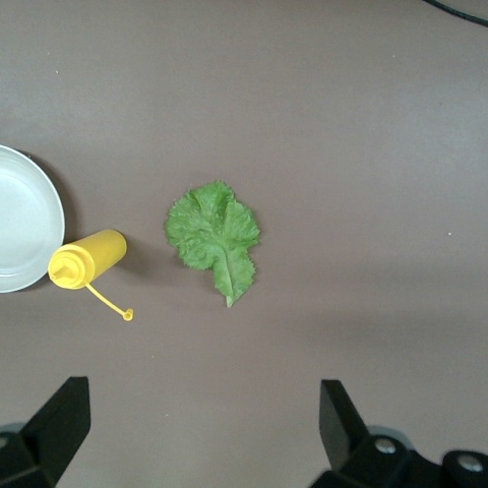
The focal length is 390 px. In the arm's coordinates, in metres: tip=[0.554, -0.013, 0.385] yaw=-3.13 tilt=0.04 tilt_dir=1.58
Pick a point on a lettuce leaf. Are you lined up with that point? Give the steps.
Lettuce leaf: pixel (212, 229)
Going straight down, the gripper lands at: (223, 248)
Error right in the picture ≈ -0.014 m
Error up in the picture ≈ 0.025 m
Picture right, in the arm's axes = (cos(yaw), sin(yaw)) = (cos(-3.13), sin(-3.13)) = (-1.000, -0.012)
Picture up, in the arm's axes = (-sin(yaw), cos(yaw)) = (0.012, -1.000)
Move = error right × picture right + error up × picture up = -0.014 × (-1.000, -0.012) + 0.025 × (0.012, -1.000) = (0.014, -0.025) m
New position = tip + move = (0.554, -0.013) + (0.014, -0.025) = (0.568, -0.038) m
Length of the move = √(0.014² + (-0.025)²) = 0.029 m
Lined up (within 0.02 m)? 0.029 ≥ 0.02, so no
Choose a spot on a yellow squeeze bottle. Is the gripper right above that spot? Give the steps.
Yellow squeeze bottle: pixel (83, 259)
Going straight down, the gripper lands at: (223, 248)
Error right in the picture ≈ -0.141 m
Error up in the picture ≈ 0.010 m, after correcting for the viewing angle (in raw pixels, the point is below the landing spot)
Picture right, in the arm's axes = (cos(yaw), sin(yaw)) = (cos(-3.13), sin(-3.13)) = (-1.000, -0.012)
Picture up, in the arm's axes = (-sin(yaw), cos(yaw)) = (0.012, -1.000)
Move = error right × picture right + error up × picture up = -0.141 × (-1.000, -0.012) + 0.010 × (0.012, -1.000) = (0.141, -0.008) m
New position = tip + move = (0.554, -0.013) + (0.141, -0.008) = (0.695, -0.021) m
Length of the move = √(0.141² + (-0.008)²) = 0.141 m
Lined up (within 0.02 m)? 0.141 ≥ 0.02, so no
